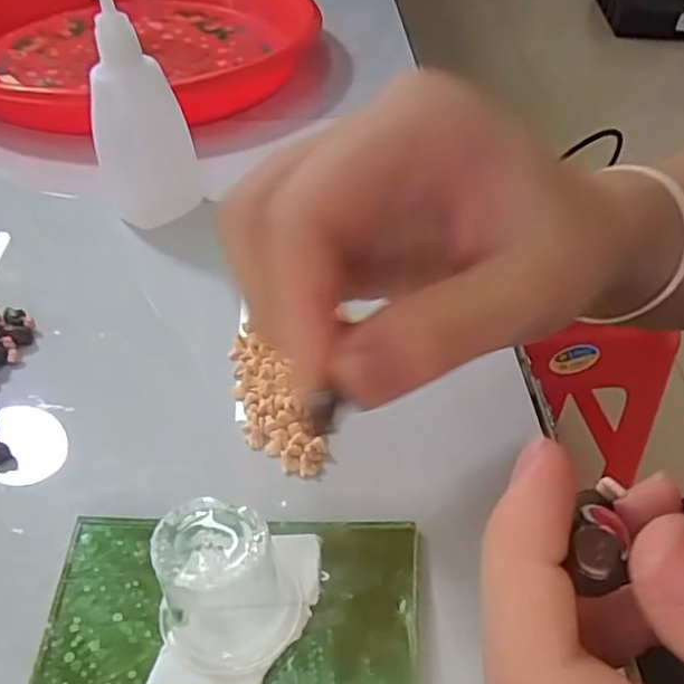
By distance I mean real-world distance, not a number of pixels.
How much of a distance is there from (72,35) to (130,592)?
44.0 centimetres

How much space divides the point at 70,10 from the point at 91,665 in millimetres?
500

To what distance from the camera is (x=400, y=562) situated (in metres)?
0.186

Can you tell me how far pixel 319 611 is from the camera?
174 millimetres

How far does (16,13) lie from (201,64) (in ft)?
0.464

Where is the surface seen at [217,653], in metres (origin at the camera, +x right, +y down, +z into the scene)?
(-0.033, 0.083, 0.162)

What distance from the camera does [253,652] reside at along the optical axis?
163mm

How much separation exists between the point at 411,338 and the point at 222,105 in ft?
1.033

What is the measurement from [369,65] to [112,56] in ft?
0.716

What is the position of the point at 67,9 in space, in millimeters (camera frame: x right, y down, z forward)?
(-192, -225, 535)

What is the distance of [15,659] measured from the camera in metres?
0.171

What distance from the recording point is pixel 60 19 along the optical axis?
52.7 cm

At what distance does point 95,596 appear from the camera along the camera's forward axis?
180mm

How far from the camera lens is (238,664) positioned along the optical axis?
160mm

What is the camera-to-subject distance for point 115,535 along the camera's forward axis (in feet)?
0.645

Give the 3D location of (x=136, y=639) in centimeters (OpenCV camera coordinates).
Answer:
(-5.7, 8.2, 17.0)

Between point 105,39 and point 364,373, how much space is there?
0.220m

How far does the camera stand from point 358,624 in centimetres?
17.1
